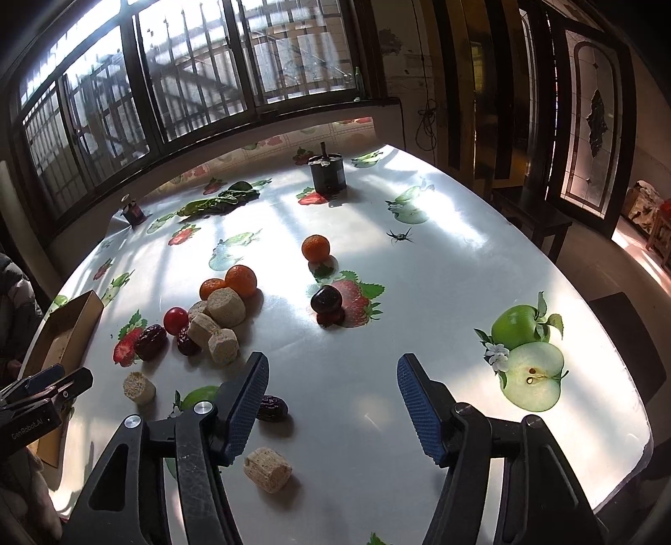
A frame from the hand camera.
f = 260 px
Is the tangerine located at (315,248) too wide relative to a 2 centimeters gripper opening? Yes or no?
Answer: yes
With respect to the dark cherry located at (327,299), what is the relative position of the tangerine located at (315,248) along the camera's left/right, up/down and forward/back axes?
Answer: left 1.3 centimeters, up 5.2 centimeters, forward 5.4 centimeters
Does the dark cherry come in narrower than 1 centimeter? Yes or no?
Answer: no
